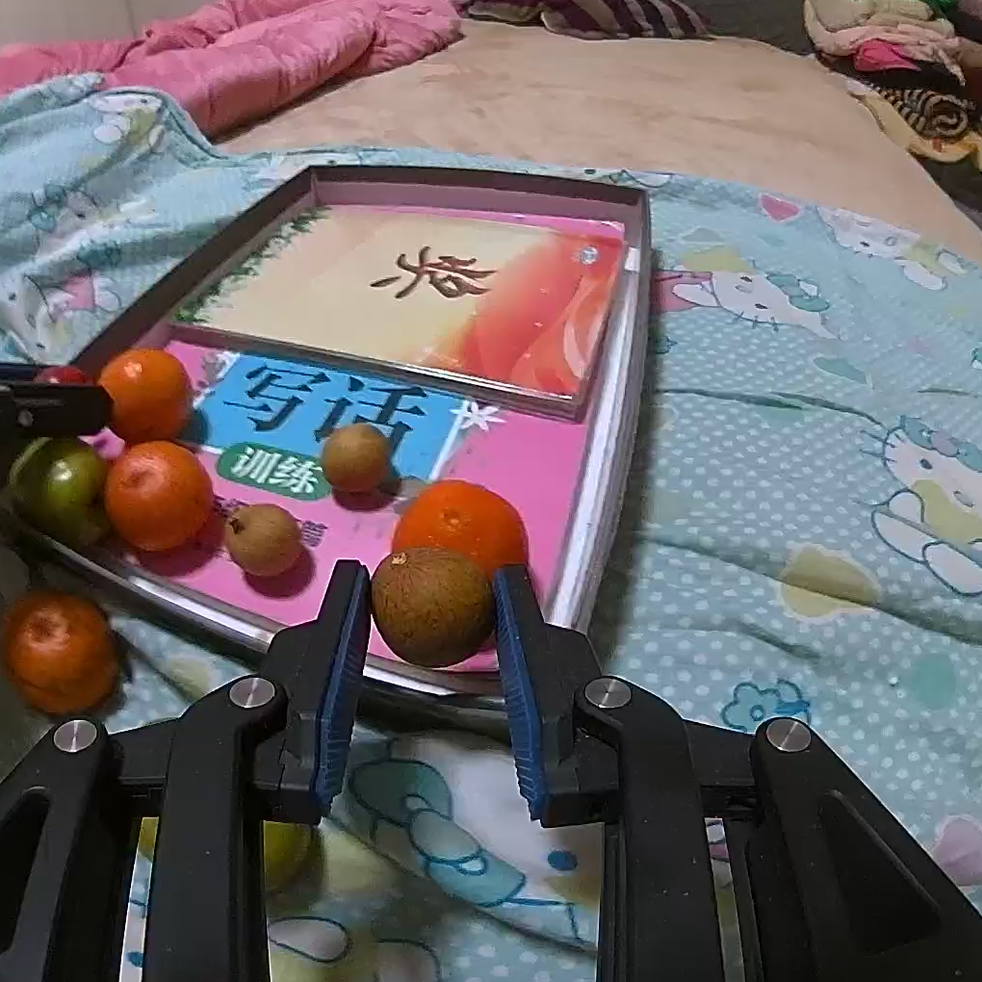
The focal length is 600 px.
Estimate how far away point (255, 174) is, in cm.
45.2
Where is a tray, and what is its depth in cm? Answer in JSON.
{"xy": [268, 395], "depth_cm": 24.3}
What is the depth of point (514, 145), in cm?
48.0
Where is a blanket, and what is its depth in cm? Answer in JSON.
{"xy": [867, 538], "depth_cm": 15.2}
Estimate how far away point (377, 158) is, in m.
0.439
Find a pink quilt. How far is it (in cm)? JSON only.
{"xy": [246, 56], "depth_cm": 61.2}
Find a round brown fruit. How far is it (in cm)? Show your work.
Position in the image: (353, 459)
Edges: (321, 458), (390, 458)
Apparent size = 390 − 321 = 69 px
Physical size ≈ 2.3 cm
Depth = focal length × physical size / apparent size = 600 × 2.3 / 69 = 20.0 cm
